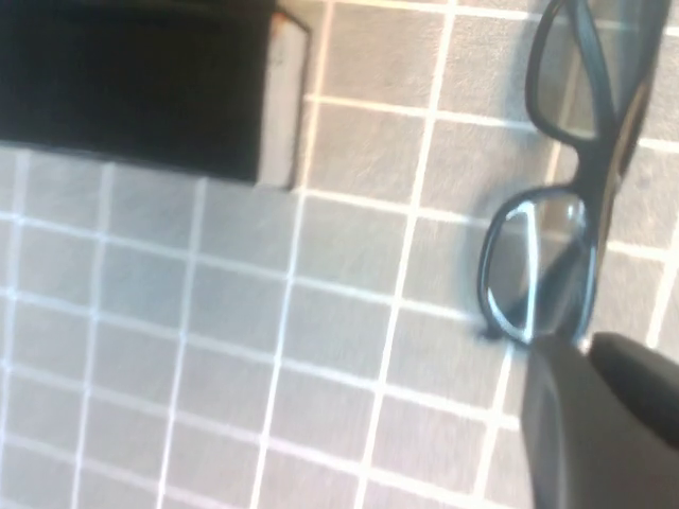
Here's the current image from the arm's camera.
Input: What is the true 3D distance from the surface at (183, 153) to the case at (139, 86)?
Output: I get 3.2 cm.
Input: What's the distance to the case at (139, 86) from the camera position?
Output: About 25.5 cm from the camera.
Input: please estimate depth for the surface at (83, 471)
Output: Roughly 33.4 cm.
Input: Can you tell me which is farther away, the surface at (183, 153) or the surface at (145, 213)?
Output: Farther: the surface at (145, 213)
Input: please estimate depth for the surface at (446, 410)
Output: It's roughly 27.3 cm from the lens.
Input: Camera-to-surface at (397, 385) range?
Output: The surface at (397, 385) sits about 27.8 cm away.
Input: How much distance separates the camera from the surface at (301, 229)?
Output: Close to 28.1 cm.
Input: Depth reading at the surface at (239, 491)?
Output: That's 30.7 cm.
